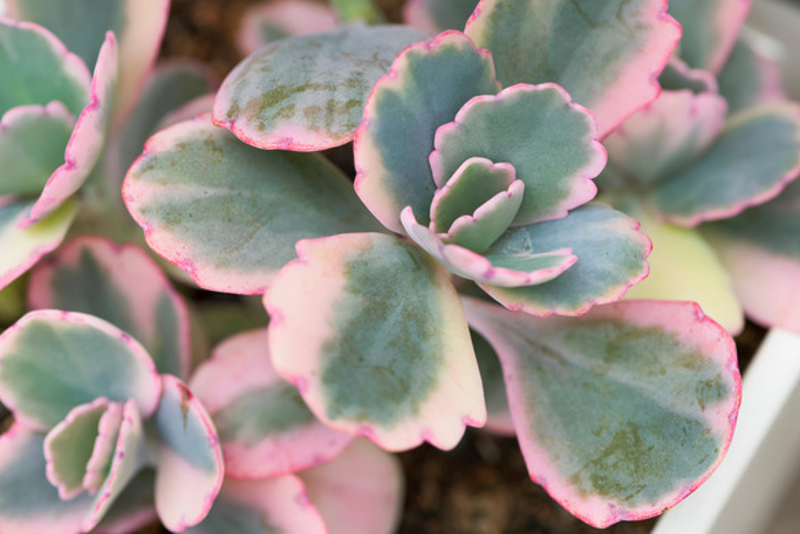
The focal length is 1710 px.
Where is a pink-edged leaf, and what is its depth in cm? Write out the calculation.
Pixel: (618, 401)
Endpoints: (467, 313), (730, 439)
Apparent span = √((730 - 467)² + (439 - 313)²) = 292 px
True span ≈ 5.0 cm
Depth = focal length × true span / apparent span = 1710 × 5.0 / 292 = 29.3 cm
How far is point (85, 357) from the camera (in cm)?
30.6
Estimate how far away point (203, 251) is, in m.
0.28
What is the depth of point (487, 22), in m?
0.29
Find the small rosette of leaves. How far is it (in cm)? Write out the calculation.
Pixel: (494, 180)
Endpoints: (379, 81), (620, 295)
Apparent span = √((620 - 379)² + (295 - 81)²) = 322 px
True span ≈ 5.3 cm
Depth = focal length × true span / apparent span = 1710 × 5.3 / 322 = 28.1 cm
